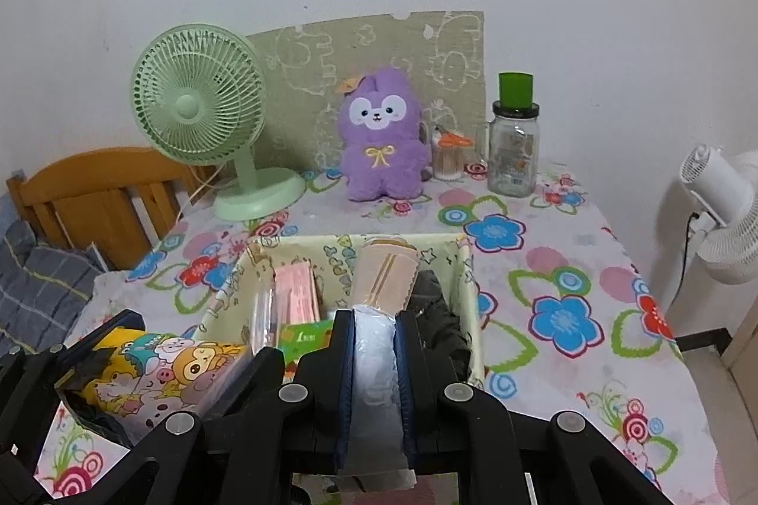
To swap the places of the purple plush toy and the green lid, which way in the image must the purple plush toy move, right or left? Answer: Right
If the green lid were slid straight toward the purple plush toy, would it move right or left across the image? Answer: Left
